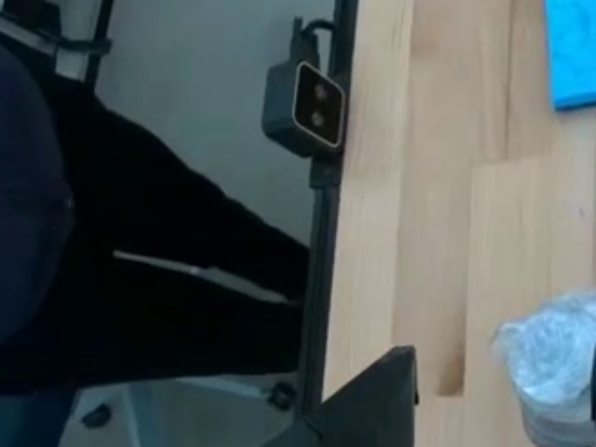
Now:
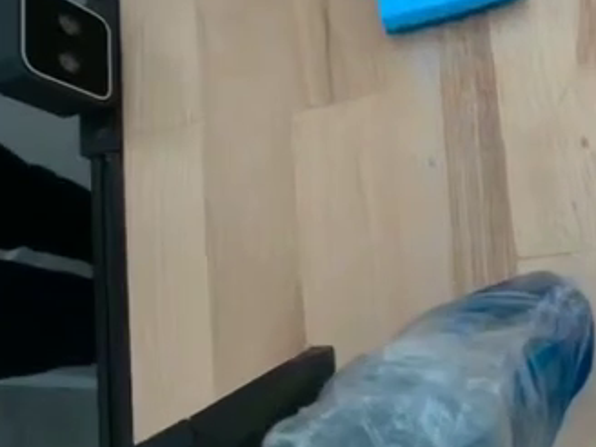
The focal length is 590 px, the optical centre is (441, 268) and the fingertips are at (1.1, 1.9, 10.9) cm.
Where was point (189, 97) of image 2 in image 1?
[395, 148]
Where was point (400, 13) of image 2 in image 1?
[568, 96]
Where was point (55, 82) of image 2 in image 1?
[308, 133]
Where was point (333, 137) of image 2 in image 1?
[503, 186]
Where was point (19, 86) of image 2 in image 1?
[284, 134]
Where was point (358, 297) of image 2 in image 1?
[510, 316]
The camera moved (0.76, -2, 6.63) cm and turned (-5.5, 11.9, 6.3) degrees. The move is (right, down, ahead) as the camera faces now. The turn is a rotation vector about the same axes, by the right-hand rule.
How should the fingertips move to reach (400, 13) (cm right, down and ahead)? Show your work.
Match in image 1: (568, 96)
Lens distortion: small
Corrected for the turn = (568, 96) rotated by (5.5, -11.9, -6.3) degrees = (423, 30)
Disparity in x = 423 - 400 = 23 px
Pixels from centre = 423 - 441 = -18 px
Depth = (focal length × move right - pixels from centre × move ahead) / disparity = (590 × 0.76 - (-18) × 6.63) / 23 = (448.4 - (-119.34)) / 23 = 567.74 / 23 = 24.7 cm
Right of the camera = (x - centre x) × depth / focal length = (400 - 441) × 24.7 / 590 = -1.7 cm
Down from the camera = (y - centre y) × depth / focal length = (13 - 268) × 24.7 / 590 = -10.7 cm
Offset = (right, down, depth) - fingertips = (-1.7, -10.7, 24.7) - (1.1, 1.9, 10.9) = (-2.8, -12.6, 13.8) cm
Would closing now pinch that exact spot? no
